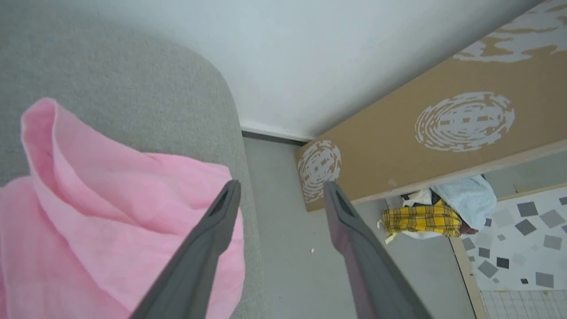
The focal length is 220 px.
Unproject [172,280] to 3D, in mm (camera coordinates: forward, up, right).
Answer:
(62, -30, -32)

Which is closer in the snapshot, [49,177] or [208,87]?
[49,177]

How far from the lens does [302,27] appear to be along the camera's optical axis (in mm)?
364

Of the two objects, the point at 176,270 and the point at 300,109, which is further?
the point at 300,109

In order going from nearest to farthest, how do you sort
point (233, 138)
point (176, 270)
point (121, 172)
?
point (176, 270), point (121, 172), point (233, 138)

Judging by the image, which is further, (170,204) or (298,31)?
(298,31)

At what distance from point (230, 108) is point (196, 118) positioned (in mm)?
59

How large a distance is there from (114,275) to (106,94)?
0.608 feet

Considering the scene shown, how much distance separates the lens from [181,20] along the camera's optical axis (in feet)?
1.053

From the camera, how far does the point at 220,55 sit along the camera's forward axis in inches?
15.10

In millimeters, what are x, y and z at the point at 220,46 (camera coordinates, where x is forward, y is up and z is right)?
(367, 219, -108)

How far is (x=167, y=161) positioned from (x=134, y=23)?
9.67 inches

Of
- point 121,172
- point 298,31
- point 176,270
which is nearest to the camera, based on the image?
point 176,270

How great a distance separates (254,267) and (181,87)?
247mm

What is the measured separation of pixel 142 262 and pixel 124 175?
0.082 m

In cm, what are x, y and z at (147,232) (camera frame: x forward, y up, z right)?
(19.3, -5.0, -12.2)

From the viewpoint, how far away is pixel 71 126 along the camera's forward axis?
19.3cm

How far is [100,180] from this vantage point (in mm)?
191

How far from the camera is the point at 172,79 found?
0.944 feet

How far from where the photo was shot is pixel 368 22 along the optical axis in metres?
0.373

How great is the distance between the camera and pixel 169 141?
0.804ft

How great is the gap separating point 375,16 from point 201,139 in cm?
35.6

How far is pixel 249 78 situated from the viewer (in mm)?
438
